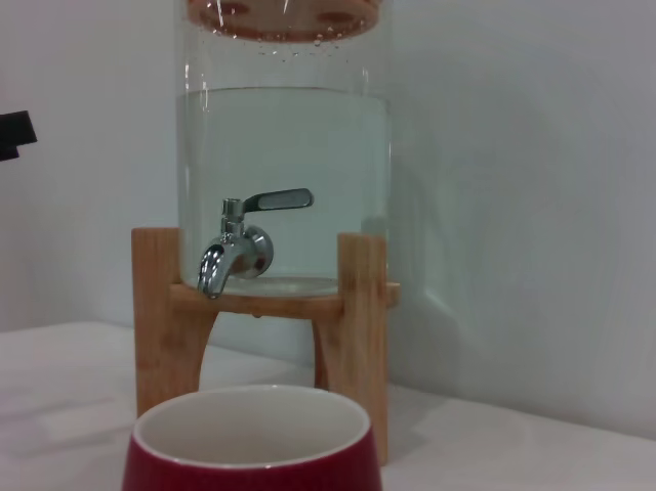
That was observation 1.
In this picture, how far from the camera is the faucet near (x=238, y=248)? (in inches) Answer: around 14.2 inches
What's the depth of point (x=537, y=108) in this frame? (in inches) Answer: around 18.4 inches
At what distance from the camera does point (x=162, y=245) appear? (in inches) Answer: around 17.4 inches
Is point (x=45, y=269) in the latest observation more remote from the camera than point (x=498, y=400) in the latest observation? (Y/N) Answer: Y
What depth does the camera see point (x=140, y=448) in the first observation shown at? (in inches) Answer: around 7.7 inches
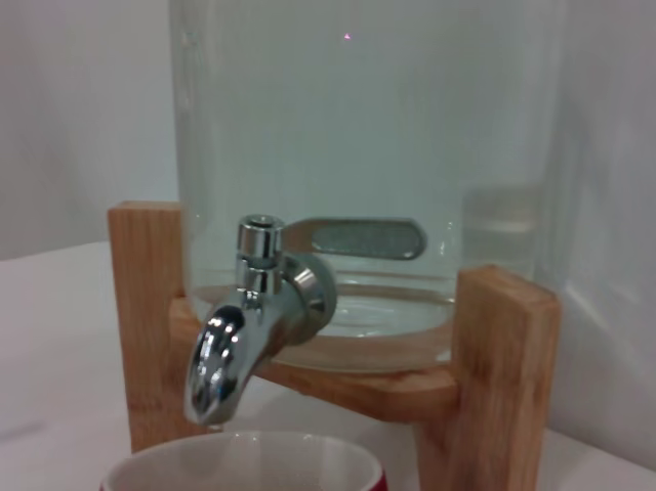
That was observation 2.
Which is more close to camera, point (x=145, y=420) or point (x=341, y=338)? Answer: point (x=341, y=338)
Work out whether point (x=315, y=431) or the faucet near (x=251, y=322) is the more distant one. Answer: point (x=315, y=431)
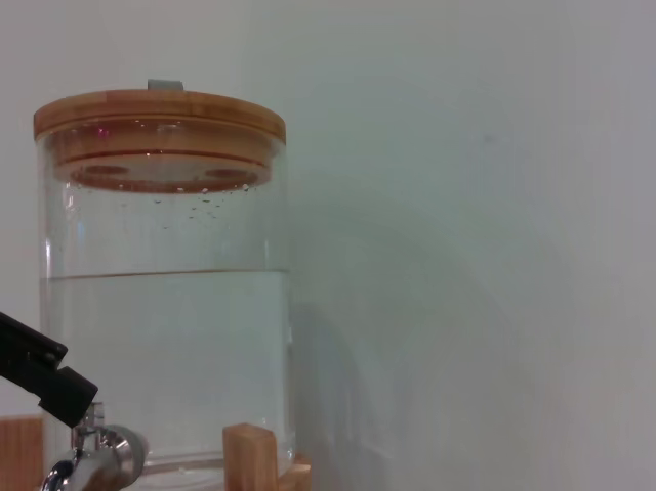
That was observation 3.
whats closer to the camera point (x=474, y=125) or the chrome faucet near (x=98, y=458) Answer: the chrome faucet near (x=98, y=458)
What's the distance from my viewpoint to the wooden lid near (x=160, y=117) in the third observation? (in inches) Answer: around 13.1 inches
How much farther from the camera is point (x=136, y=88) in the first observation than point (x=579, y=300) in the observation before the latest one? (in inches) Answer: 15.4 inches
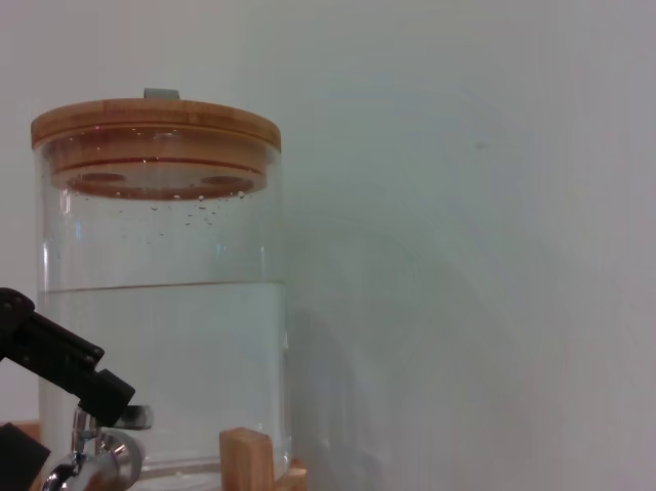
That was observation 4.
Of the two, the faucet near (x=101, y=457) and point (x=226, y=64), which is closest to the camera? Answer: the faucet near (x=101, y=457)
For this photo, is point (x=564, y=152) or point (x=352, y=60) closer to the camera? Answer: point (x=564, y=152)
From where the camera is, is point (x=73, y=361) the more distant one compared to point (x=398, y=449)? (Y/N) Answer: N
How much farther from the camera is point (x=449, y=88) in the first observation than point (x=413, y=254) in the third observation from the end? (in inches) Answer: 13.6 inches
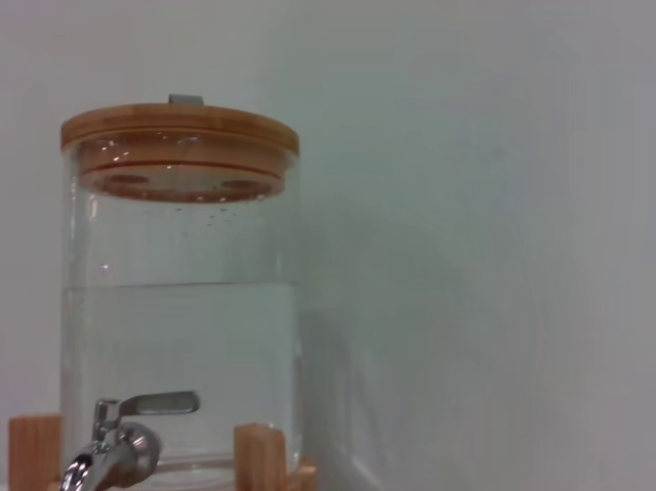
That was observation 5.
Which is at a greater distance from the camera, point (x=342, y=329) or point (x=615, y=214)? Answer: point (x=342, y=329)
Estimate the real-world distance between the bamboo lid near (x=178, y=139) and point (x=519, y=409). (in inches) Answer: around 11.0 inches
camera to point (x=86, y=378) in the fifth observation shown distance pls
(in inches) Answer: around 14.1 inches
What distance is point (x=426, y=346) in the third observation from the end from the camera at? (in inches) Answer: around 17.4 inches
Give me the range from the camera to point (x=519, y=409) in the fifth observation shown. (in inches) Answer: around 16.5 inches
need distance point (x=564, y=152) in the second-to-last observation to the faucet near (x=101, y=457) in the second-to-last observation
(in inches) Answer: around 12.6 inches
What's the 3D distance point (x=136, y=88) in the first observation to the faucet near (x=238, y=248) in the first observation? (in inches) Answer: around 18.2 inches
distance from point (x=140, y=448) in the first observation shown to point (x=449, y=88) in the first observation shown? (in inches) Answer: around 15.6 inches
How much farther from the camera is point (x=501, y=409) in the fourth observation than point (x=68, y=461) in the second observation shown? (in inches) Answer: 3.2 inches
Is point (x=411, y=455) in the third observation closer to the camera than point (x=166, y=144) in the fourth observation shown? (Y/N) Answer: N
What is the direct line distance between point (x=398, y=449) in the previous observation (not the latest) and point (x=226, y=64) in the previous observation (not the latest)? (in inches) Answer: around 13.9 inches
